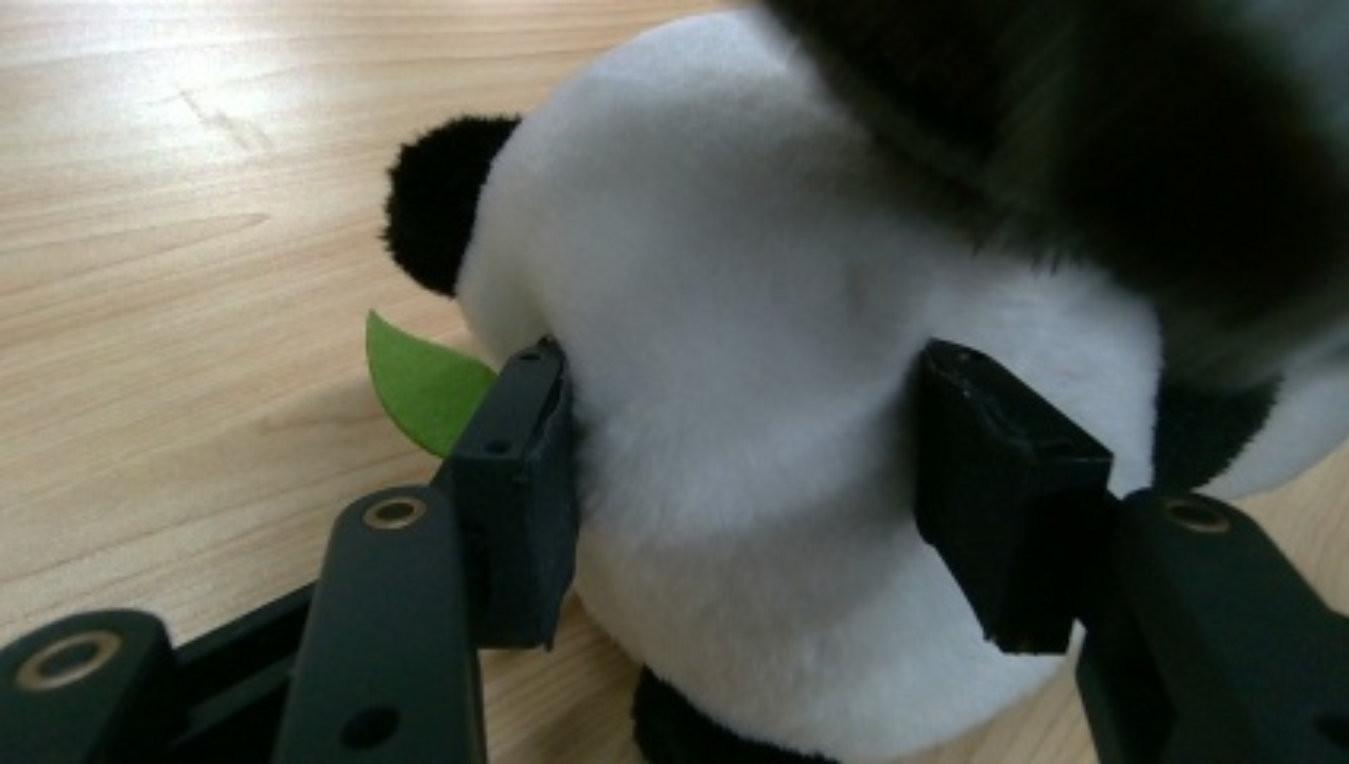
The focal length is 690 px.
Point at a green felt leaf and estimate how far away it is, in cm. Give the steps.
Position in the image: (418, 380)
Edges: (391, 414), (433, 343)
Size in pixels = sqrt((433 - 391)^2 + (414 - 343)^2) = 82 px
Actual size: about 2.0 cm
Depth = focal length * actual size / size in pixels = 690 * 2.0 / 82 = 16.8 cm
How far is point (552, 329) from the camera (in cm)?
9.9
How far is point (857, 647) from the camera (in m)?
0.094
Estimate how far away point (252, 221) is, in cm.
17.4
